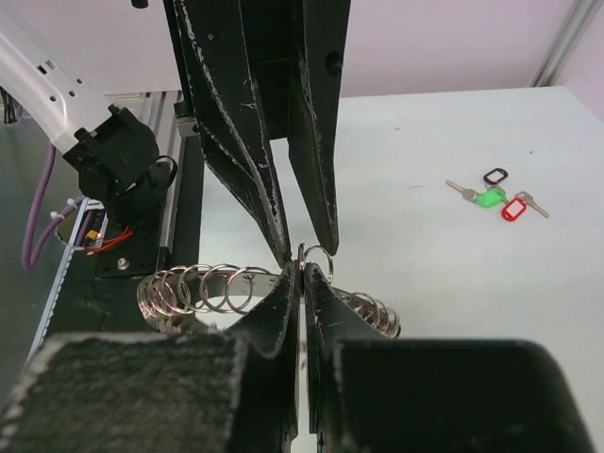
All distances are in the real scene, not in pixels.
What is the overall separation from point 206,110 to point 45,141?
1.927ft

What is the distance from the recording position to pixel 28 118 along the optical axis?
64.4 centimetres

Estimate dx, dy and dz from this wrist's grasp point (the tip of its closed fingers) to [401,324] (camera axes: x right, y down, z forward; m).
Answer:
(0.107, 0.090, 0.261)

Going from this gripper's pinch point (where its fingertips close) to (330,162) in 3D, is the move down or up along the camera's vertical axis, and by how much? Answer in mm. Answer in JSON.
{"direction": "up", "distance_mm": 45}

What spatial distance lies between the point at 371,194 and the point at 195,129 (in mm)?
376

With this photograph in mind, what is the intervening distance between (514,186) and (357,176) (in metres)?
0.24

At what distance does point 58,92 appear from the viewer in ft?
1.17

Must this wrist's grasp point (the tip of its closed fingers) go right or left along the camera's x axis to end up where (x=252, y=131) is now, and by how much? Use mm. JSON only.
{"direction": "left", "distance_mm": 20}

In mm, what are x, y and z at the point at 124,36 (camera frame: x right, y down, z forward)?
(-307, -324, 615)

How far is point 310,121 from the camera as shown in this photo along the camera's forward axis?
0.509 ft

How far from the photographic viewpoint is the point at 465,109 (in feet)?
2.20

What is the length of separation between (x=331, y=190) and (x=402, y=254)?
0.33 meters

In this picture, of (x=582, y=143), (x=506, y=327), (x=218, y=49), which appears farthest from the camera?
(x=582, y=143)

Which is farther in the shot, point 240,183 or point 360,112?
point 360,112

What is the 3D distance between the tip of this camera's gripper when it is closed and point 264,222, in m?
0.03

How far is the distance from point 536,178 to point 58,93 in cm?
63.0

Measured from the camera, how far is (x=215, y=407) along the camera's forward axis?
0.101 feet

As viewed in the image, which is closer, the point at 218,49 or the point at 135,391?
the point at 135,391

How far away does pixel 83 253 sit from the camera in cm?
46.0

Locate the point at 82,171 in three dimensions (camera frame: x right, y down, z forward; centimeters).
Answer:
(-23.3, -6.0, 38.2)

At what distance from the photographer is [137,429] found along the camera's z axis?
3.0cm

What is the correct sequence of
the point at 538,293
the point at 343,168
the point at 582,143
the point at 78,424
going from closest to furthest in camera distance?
the point at 78,424 → the point at 538,293 → the point at 343,168 → the point at 582,143

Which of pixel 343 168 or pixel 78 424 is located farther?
pixel 343 168

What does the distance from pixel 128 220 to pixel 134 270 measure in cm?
6.7

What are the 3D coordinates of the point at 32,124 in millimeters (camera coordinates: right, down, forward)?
(-476, -182, 634)

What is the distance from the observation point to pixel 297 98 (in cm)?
16.8

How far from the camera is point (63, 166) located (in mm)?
567
